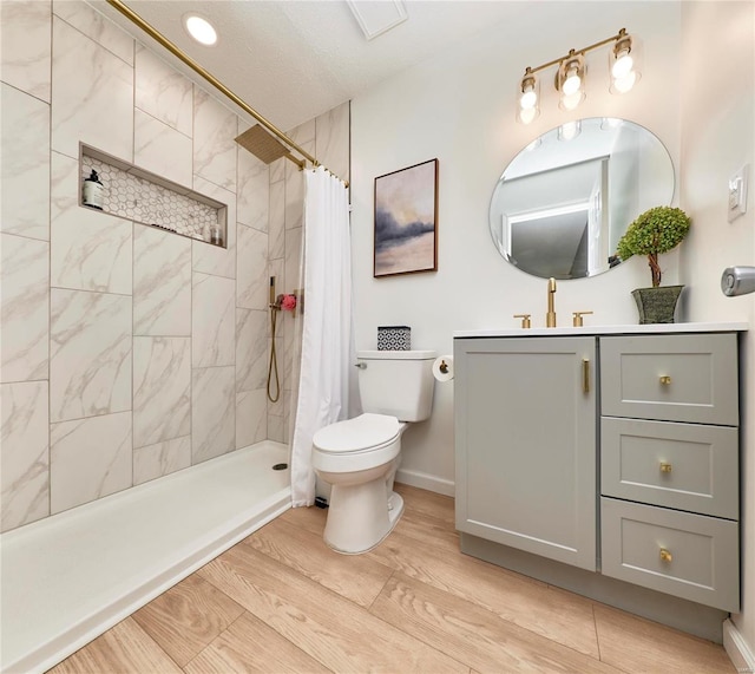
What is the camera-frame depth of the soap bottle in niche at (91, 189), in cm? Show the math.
Edge pixels: (94, 168), (92, 208)
Real size across the view ≈ 19.3 cm
Size in the image = √((94 - 92)² + (208 - 168)²) = 40 px
Focal length ≈ 300 px
Distance = focal length · real size / size in the image = 300 · 19.3 / 40 = 144.8 cm
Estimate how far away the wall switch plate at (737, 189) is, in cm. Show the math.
Edge pixels: (748, 164), (729, 222)
Real size across the view ≈ 16.7 cm
Size in the image = √((748 - 729)² + (222 - 164)²) = 61 px
Distance = focal length · real size / size in the image = 300 · 16.7 / 61 = 82.1 cm
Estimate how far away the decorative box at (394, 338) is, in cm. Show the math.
Edge pixels: (377, 338), (411, 338)
Real size across the view ≈ 19.4 cm
Size in the image = 411 - 377 = 34 px
Distance = focal length · real size / size in the image = 300 · 19.4 / 34 = 171.2 cm
